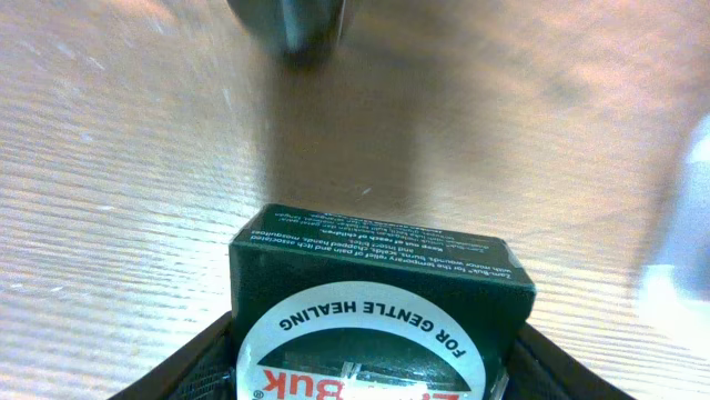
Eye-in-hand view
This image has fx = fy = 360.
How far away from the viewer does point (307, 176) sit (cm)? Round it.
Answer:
16 centimeters.
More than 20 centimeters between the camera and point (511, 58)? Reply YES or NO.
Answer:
NO.
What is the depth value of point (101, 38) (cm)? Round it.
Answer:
14 centimeters.
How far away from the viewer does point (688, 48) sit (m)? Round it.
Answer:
0.16 meters.
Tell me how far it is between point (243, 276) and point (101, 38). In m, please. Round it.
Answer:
0.13 meters.
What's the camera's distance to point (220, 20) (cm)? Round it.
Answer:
14 centimeters.
